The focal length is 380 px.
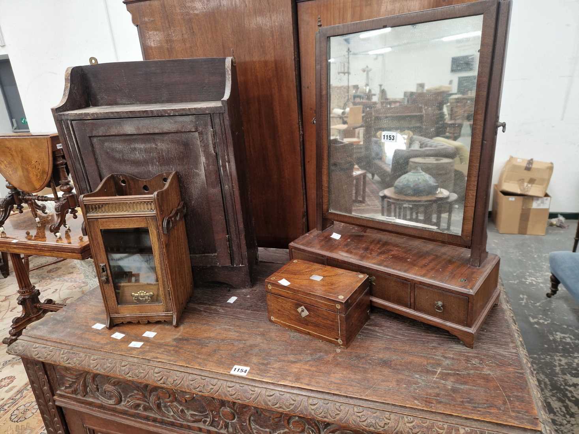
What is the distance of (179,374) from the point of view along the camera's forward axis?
3.00 ft

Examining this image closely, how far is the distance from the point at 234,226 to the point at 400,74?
632 mm

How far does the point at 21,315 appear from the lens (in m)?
2.16

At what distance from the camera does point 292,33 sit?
1233 millimetres

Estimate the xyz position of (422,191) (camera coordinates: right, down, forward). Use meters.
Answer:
(0.35, -0.07, 1.00)

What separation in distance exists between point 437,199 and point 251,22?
843 millimetres

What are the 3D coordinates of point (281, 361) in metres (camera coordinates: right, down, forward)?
(-0.02, 0.35, 0.91)

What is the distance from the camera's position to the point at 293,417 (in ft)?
2.81

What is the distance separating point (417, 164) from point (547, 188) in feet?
9.42

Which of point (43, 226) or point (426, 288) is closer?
point (426, 288)

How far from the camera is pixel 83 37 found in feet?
10.6

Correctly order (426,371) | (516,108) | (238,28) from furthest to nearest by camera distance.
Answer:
1. (516,108)
2. (238,28)
3. (426,371)

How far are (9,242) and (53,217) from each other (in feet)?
0.94

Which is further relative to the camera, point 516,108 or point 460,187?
point 516,108

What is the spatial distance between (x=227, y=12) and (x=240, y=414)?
1226 mm

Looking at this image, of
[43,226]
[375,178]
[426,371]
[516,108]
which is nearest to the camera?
[426,371]

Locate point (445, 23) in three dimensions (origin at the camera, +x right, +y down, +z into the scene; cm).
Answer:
(35, -44, 85)

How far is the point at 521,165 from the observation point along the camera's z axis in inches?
124

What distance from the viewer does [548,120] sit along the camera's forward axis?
314cm

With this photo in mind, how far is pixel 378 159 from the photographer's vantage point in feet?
3.46

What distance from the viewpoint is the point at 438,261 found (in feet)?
3.23

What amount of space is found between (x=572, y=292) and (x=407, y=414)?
1.61m

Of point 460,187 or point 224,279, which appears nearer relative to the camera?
point 460,187
